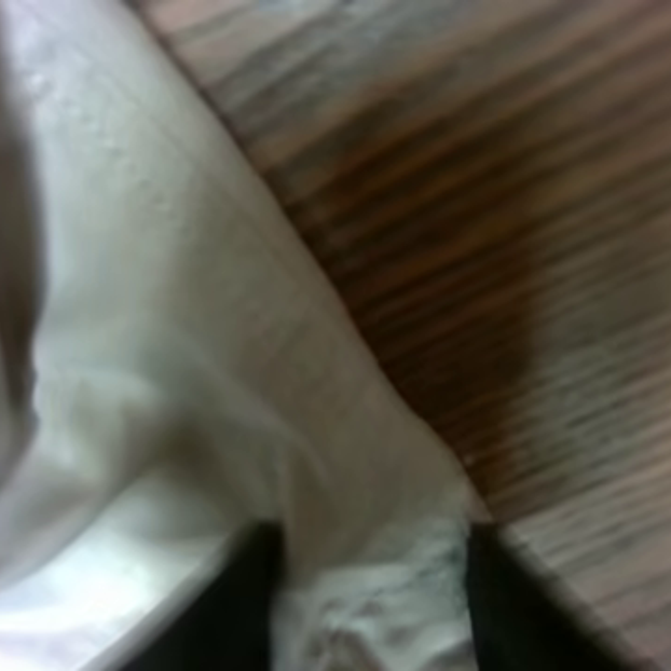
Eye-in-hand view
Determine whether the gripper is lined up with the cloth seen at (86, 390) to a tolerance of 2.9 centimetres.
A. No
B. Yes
A.
